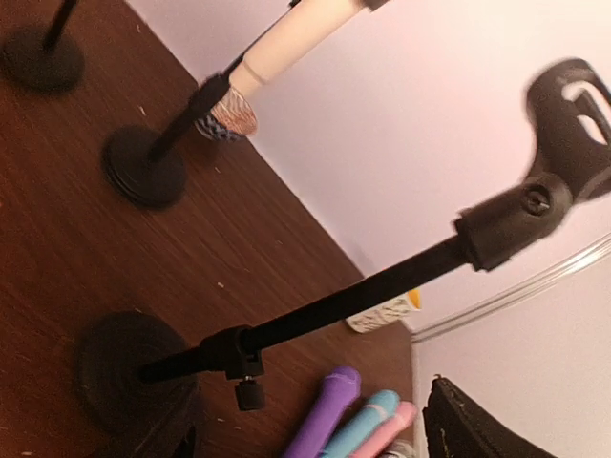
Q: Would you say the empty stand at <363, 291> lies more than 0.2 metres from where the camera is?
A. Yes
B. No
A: B. No
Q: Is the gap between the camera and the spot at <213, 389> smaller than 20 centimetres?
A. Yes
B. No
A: B. No
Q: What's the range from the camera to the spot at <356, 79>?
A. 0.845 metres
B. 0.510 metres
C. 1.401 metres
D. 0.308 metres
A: B. 0.510 metres
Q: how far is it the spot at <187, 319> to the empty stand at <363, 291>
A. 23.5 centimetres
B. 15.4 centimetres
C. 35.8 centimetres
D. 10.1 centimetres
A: A. 23.5 centimetres
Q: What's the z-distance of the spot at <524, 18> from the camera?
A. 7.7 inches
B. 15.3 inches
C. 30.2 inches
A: B. 15.3 inches
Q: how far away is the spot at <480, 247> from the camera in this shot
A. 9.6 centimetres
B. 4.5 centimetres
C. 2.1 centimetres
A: A. 9.6 centimetres
